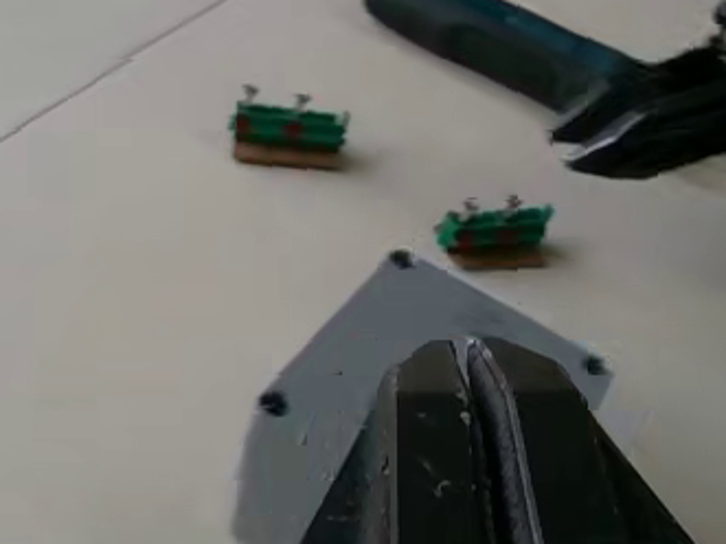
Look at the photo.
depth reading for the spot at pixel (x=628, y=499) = 68 mm
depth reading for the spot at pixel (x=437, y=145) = 398 mm
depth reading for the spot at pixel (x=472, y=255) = 345 mm
